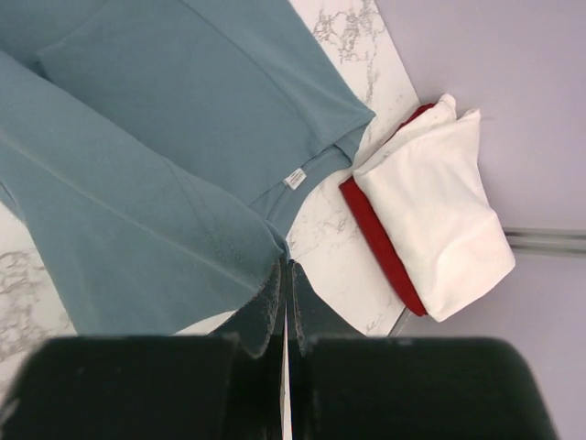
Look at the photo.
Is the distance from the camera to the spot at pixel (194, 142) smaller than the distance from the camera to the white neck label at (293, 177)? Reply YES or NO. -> YES
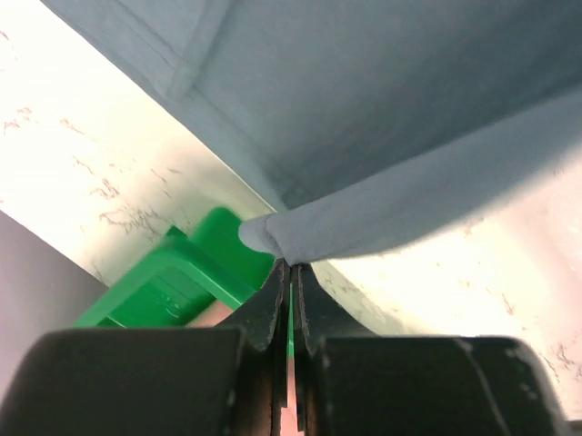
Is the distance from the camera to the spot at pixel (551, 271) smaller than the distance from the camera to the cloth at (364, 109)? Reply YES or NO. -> NO
